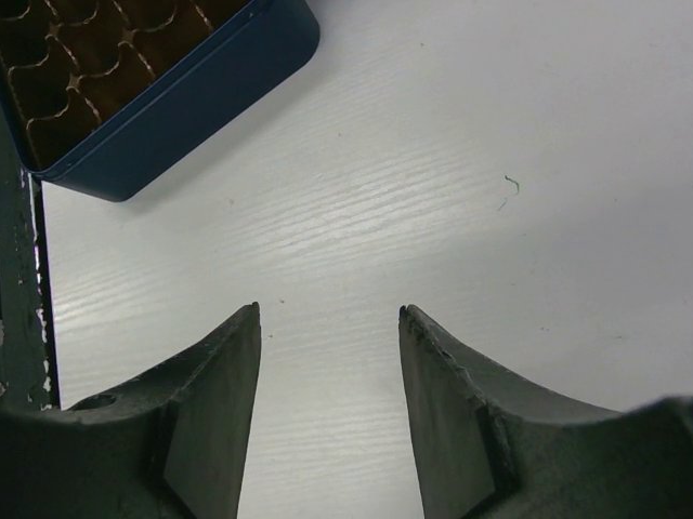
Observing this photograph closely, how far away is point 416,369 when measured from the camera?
11.4cm

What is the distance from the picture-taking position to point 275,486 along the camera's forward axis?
25.1 cm

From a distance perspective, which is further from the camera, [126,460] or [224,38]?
[224,38]

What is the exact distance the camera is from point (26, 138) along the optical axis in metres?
0.271

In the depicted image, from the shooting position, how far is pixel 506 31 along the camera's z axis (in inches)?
9.63

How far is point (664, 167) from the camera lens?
0.215m

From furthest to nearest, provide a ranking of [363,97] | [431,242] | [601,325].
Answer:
[363,97]
[431,242]
[601,325]

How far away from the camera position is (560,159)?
0.751 ft

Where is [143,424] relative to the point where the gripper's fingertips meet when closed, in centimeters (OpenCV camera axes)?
(-1.9, 0.3, -9.2)

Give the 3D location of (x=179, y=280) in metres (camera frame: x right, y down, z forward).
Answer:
(-0.104, 0.013, 0.287)

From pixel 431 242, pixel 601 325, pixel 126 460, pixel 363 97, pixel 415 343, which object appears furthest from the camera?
pixel 363 97

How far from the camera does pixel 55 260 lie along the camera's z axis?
320mm

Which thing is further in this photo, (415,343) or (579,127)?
(579,127)

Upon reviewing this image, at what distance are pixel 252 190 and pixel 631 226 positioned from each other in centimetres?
19.8

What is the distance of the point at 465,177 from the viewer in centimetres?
24.2

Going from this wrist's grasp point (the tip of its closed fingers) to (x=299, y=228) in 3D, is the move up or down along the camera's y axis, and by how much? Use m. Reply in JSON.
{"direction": "up", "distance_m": 0.035}

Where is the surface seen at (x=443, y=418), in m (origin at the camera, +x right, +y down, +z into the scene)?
(0.018, 0.030, 0.088)

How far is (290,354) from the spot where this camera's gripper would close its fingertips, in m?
0.117

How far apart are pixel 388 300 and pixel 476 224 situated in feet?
0.194

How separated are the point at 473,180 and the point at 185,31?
0.599ft

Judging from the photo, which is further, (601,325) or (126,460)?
(601,325)

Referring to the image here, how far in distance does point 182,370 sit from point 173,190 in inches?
9.08

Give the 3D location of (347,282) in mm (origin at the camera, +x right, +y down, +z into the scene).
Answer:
(0, 13, 254)

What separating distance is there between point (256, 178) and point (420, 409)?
7.92 inches

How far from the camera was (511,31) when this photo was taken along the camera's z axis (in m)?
0.244

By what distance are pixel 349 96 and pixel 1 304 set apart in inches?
11.29

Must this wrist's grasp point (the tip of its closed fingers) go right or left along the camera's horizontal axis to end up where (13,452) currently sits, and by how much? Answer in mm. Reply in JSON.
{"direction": "left", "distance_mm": 22}
